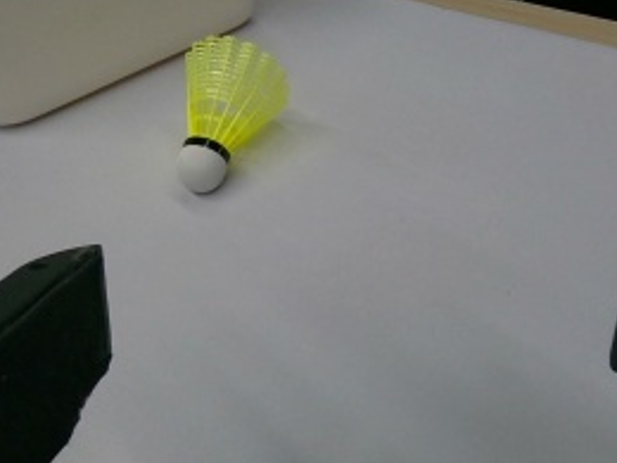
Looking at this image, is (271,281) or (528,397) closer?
(528,397)

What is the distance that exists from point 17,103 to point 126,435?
0.255 metres

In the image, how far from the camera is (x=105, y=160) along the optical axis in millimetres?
310

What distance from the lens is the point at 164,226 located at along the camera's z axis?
260mm

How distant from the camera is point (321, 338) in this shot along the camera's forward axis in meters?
0.202

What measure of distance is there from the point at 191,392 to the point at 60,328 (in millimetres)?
135

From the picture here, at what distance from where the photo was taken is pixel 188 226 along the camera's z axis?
25.8 cm

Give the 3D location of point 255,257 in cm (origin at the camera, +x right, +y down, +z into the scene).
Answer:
(-2.5, 1.2, 23.8)

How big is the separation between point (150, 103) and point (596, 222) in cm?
28.4

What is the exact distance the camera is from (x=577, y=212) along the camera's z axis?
0.236 meters

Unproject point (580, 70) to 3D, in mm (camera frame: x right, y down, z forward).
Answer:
(177, -105, 333)

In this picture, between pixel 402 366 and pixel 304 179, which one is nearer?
pixel 402 366

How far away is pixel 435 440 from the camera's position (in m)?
0.169

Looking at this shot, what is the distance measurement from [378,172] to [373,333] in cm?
10.3

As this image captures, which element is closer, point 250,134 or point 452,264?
point 452,264

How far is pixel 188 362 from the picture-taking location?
201mm

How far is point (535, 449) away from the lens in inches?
6.43

